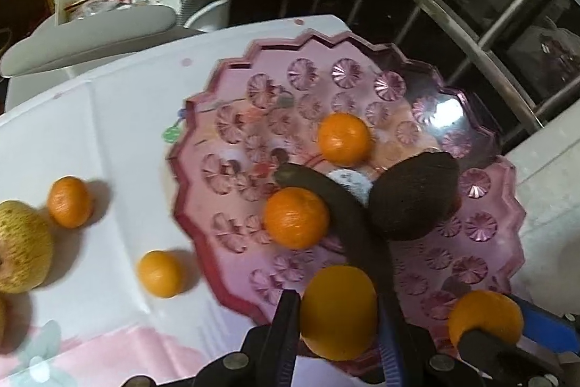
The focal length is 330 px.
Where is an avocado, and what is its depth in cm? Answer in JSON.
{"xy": [413, 195], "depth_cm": 21.6}
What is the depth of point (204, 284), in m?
0.22
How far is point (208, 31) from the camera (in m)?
0.42
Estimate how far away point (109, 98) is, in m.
0.25
